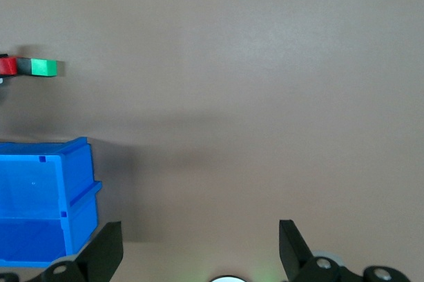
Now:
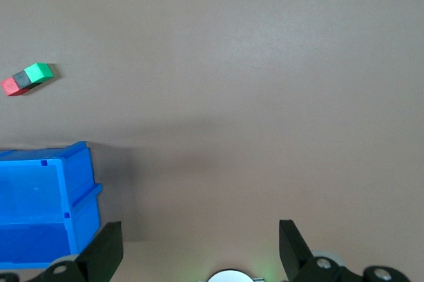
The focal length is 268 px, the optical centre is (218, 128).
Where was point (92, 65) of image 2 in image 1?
[97, 59]
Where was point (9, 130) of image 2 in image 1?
[8, 122]
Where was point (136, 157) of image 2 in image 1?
[138, 156]
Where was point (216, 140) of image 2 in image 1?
[222, 142]
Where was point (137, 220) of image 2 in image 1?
[136, 221]
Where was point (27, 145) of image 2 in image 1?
[27, 138]
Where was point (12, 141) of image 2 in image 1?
[11, 133]
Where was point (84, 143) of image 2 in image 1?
[85, 138]
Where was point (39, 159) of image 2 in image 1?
[38, 155]
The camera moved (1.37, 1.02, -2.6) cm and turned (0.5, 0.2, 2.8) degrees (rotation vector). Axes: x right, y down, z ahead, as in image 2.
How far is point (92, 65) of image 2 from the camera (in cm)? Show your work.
Match in image 1: (97, 59)
Lens distortion: small
With the camera's turn undone = (97, 59) rotated by (-0.5, -0.2, -2.8) degrees = (93, 67)
Shift in y = 67 - 65 = 2 px, too small to triangulate
Estimated depth ~ 63.9 cm
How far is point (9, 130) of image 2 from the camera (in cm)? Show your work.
Match in image 1: (8, 122)
Lens distortion: small
With the camera's turn undone = (8, 122) rotated by (-0.5, -0.2, -2.8) degrees = (6, 135)
Shift in y = 135 - 130 = 5 px, too small to triangulate
Estimated depth ~ 67.8 cm
